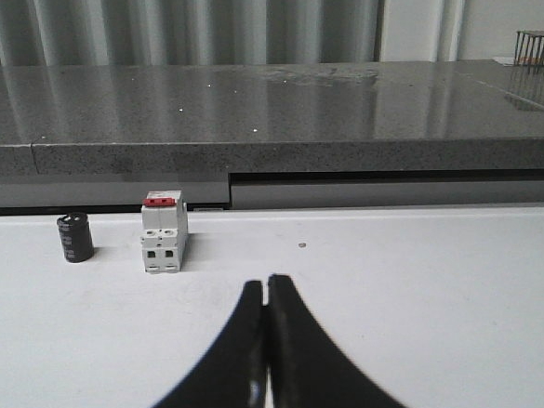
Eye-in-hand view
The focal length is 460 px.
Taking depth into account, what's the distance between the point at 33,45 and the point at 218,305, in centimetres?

Roughly 89.8 cm

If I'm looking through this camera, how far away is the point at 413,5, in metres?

Roughly 1.039 m

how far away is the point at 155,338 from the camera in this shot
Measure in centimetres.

Roughly 38.2 cm

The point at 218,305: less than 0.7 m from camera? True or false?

True

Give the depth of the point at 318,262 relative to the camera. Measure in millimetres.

Roughly 483 mm

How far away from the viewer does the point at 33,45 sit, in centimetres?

Roughly 102.2 cm

